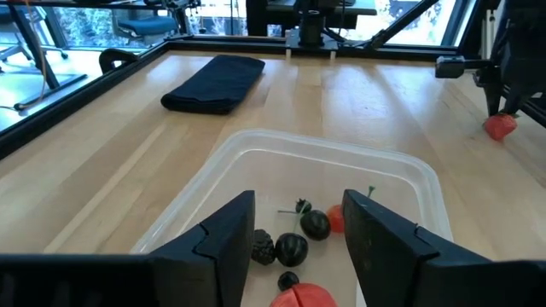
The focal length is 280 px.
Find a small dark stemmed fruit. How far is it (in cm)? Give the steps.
Position in the image: (313, 222)
Edges: (309, 211), (322, 239)
Span in the image = √((322 - 309)² + (239 - 211)²) = 31 px
Real span ≈ 2.6 cm
Depth = focal length × real span / span in the image = 280 × 2.6 / 31 = 23.5 cm
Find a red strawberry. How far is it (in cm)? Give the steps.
Position in the image: (501, 124)
Edges: (493, 116), (508, 134)
Span in the image = √((508 - 493)² + (134 - 116)²) = 23 px
Real span ≈ 3.0 cm
Depth = focal length × real span / span in the image = 280 × 3.0 / 23 = 36.5 cm
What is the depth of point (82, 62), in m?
2.74
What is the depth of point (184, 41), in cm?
70.4
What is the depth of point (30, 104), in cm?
193.8
